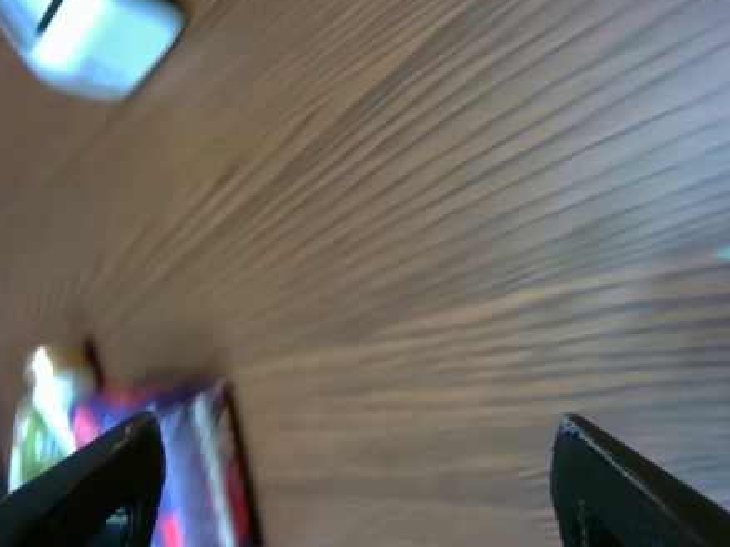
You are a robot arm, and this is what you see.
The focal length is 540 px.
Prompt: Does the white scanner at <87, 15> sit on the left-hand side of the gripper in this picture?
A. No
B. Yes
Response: B

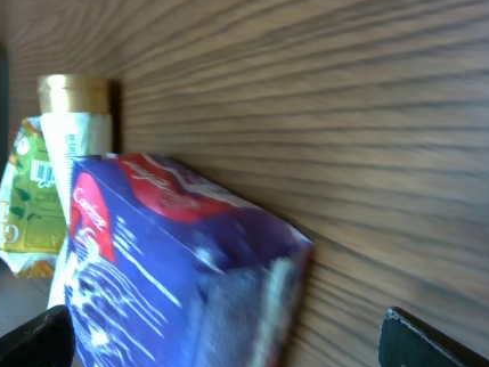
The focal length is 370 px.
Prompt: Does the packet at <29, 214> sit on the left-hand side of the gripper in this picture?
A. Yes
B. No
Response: A

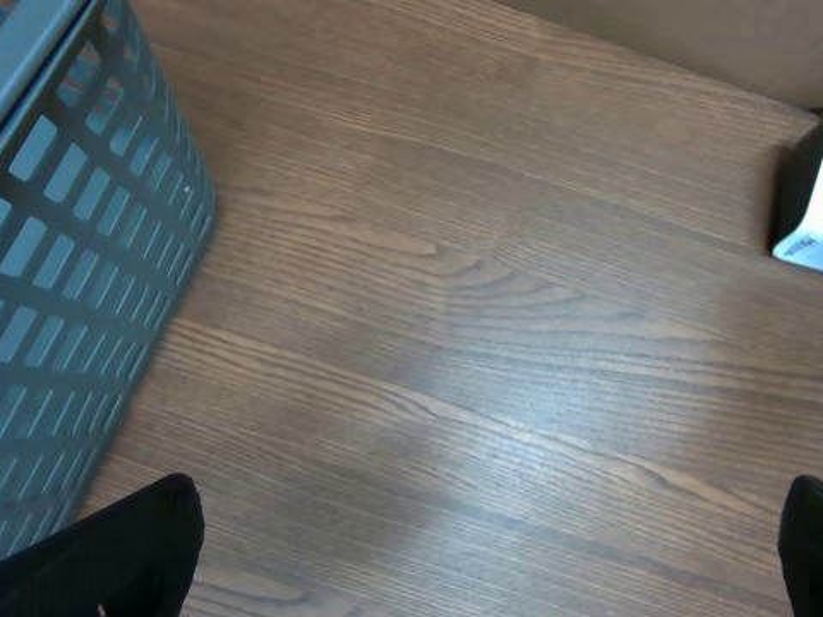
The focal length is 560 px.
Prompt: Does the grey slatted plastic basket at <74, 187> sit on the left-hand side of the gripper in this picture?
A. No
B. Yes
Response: B

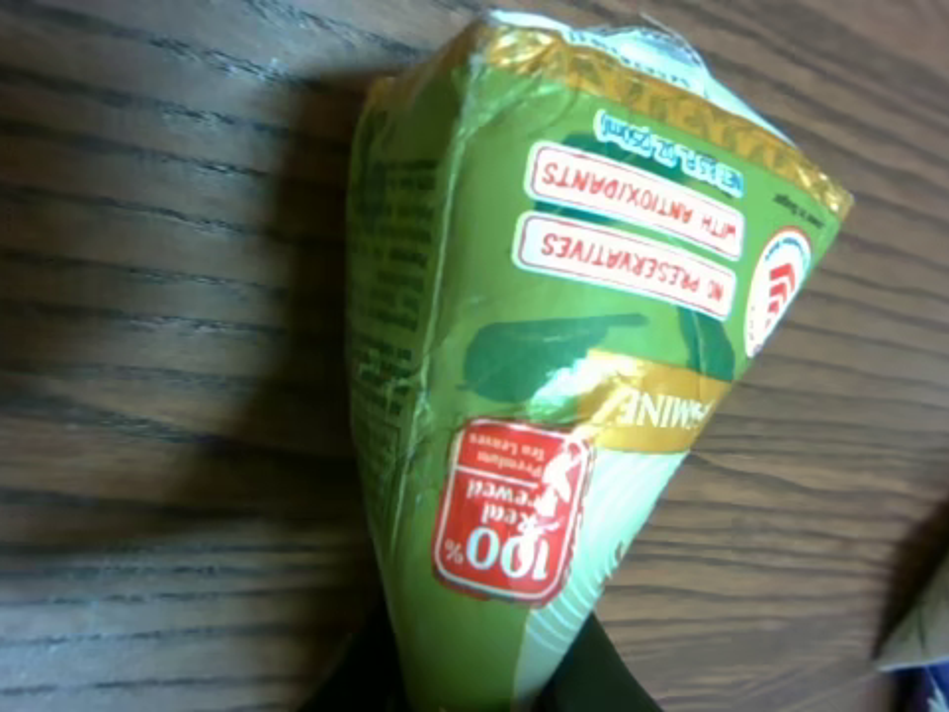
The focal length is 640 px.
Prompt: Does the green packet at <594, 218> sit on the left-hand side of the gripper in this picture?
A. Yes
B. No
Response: B

